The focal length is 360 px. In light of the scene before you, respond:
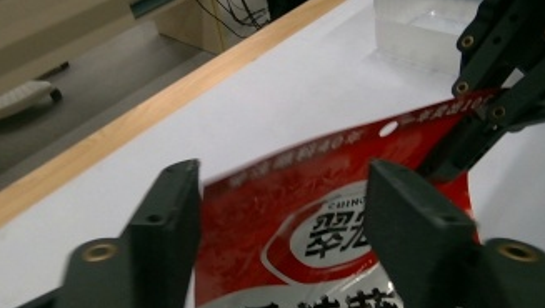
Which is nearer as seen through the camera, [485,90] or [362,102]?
[485,90]

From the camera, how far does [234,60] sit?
21.54 inches

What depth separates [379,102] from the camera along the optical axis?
15.84 inches

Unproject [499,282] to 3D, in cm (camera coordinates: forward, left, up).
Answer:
(5.9, -3.6, -2.0)

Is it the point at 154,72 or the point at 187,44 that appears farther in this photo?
the point at 187,44

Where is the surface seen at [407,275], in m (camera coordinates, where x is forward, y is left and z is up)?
(0.081, -0.030, -0.027)

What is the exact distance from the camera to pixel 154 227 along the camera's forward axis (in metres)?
0.069

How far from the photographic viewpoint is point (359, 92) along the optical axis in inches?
16.53

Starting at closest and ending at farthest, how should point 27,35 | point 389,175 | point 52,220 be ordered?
point 389,175
point 52,220
point 27,35

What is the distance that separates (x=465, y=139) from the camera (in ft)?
0.559

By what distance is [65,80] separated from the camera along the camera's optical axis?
1.792m

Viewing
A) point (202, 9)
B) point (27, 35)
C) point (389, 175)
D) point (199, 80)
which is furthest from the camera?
point (202, 9)

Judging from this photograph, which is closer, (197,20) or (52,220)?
(52,220)

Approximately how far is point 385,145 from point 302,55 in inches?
14.05

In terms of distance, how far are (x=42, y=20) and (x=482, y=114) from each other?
137.1 centimetres

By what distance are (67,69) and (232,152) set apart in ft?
6.228

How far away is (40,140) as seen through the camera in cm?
144.9

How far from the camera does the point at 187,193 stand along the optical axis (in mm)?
85

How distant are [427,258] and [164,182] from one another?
61 mm

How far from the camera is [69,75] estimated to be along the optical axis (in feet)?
5.988

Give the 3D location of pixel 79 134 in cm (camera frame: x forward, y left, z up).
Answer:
(144.7, 80.4, 8.3)

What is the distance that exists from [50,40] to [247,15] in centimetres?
94.7

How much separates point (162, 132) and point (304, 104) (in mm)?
166
